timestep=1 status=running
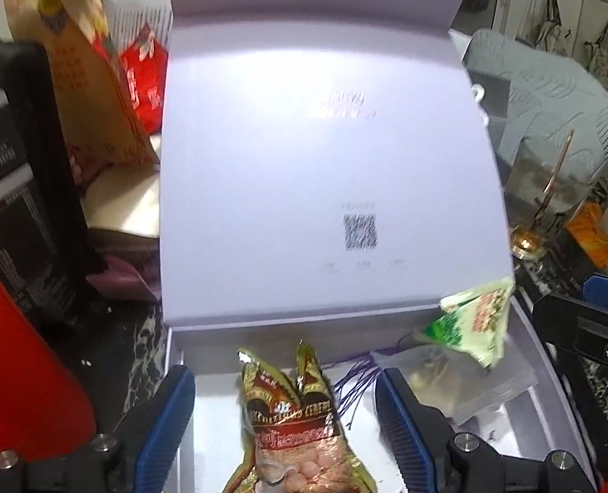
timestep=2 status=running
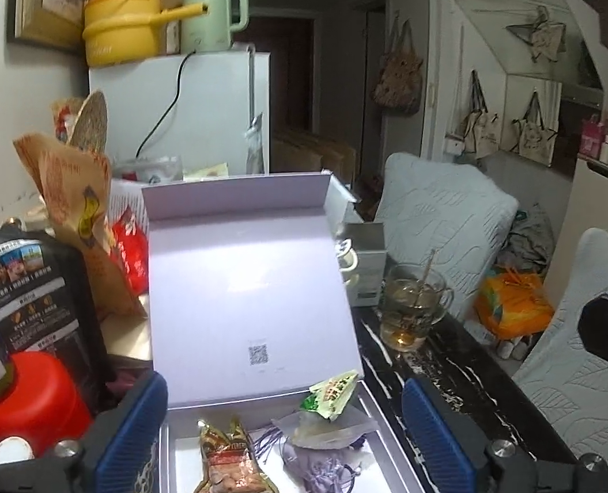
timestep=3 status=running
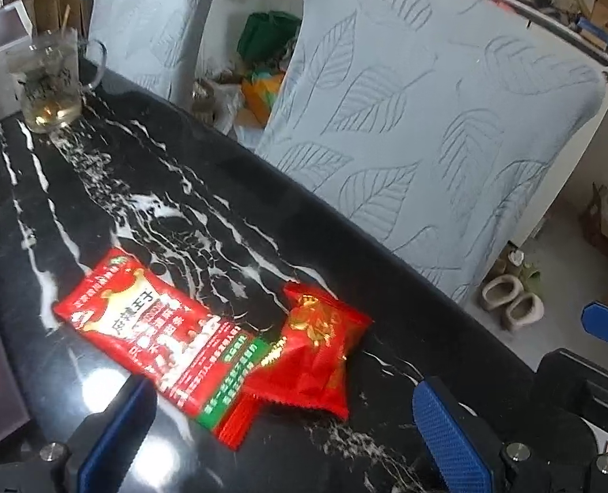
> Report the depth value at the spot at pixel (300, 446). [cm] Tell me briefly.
That's 15.2 centimeters.
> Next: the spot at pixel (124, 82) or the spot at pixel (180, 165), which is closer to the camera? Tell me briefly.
The spot at pixel (180, 165) sits closer.
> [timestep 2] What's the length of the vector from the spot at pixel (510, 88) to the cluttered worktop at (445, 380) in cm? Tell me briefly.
About 225.1 centimeters, straight-line.
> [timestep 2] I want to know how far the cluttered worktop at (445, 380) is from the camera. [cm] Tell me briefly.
43.7 centimeters.
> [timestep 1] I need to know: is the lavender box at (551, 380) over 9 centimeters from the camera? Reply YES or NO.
YES
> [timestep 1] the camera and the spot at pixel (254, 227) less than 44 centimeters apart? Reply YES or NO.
YES
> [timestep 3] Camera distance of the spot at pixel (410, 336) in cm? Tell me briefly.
Looks like 20.7 centimeters.
